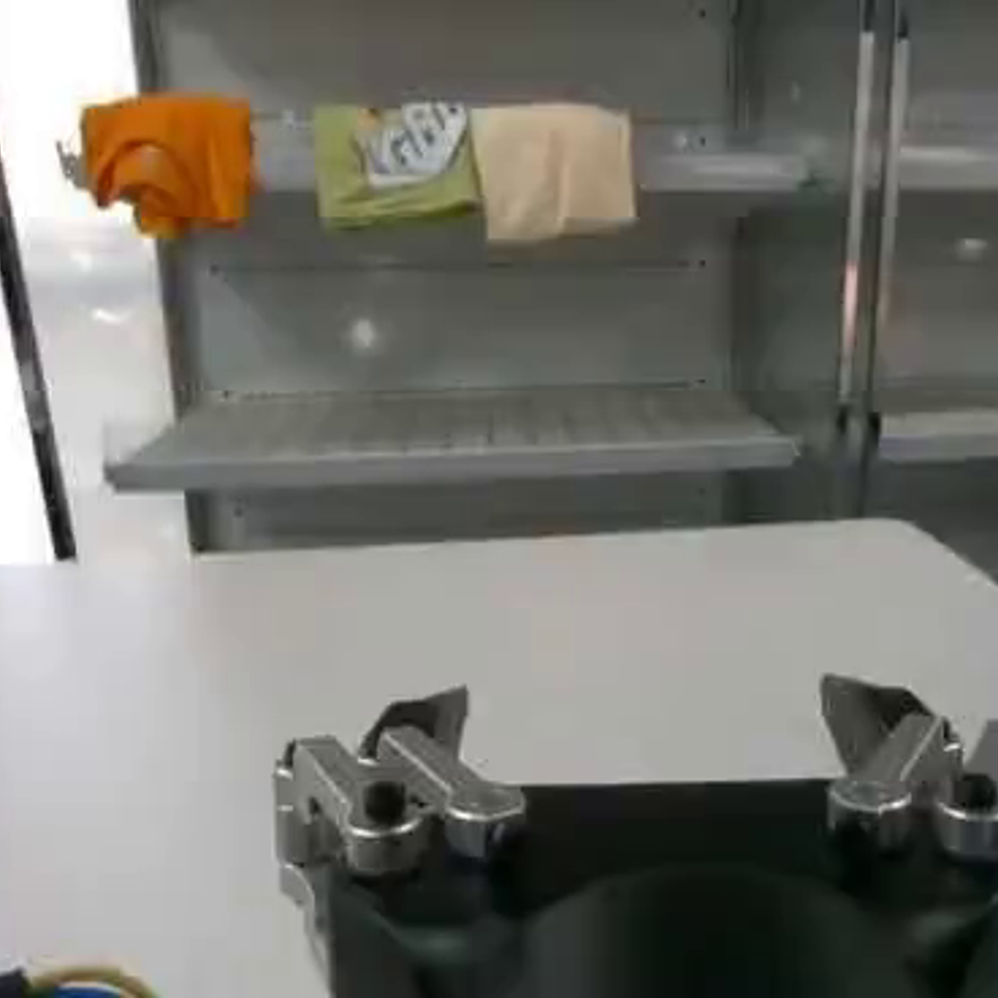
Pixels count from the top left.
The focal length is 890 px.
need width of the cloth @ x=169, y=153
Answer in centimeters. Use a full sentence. For the cloth @ x=169, y=153, the width is 18.4 centimeters.
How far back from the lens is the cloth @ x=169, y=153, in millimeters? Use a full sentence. The camera is separated from the cloth @ x=169, y=153 by 997 millimeters.
